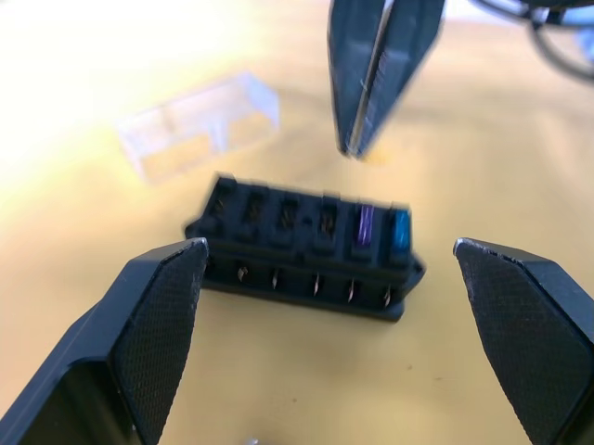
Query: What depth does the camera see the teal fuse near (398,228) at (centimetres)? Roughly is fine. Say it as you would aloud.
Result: fifteen centimetres
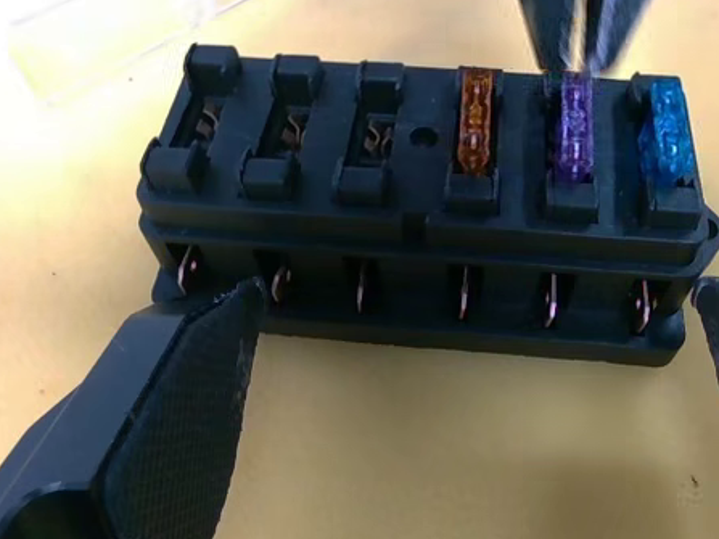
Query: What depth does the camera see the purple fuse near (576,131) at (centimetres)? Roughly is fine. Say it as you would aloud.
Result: ten centimetres
